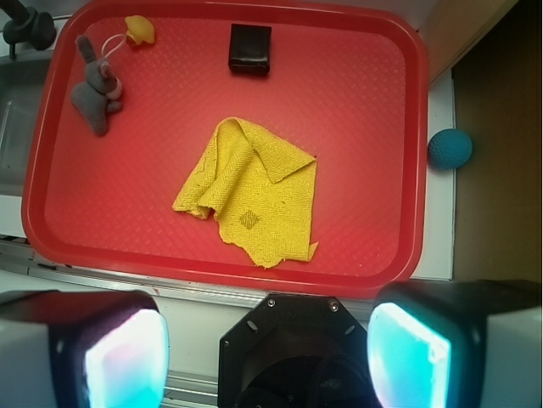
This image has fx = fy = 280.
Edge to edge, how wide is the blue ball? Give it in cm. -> about 4.4 cm
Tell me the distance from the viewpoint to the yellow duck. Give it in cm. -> about 30.0 cm
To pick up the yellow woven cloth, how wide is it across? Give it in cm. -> about 13.5 cm
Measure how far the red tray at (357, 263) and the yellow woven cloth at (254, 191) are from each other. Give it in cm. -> about 13.3 cm
